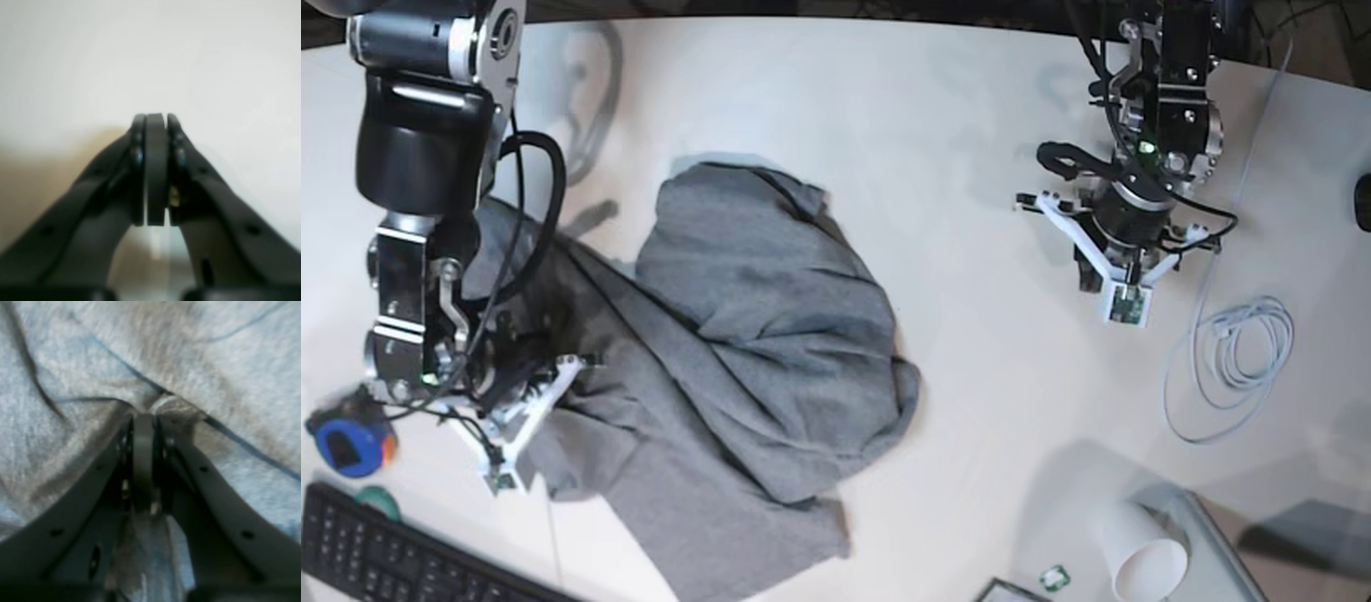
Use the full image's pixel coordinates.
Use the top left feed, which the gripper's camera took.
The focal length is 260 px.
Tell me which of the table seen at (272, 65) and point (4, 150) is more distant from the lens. Point (4, 150).
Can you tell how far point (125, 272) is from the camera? Around 149 mm.
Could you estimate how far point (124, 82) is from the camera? Around 156 mm.
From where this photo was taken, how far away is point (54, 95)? Around 164 mm.
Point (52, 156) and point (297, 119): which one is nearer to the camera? Point (297, 119).
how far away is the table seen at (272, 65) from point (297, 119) Around 32 mm.
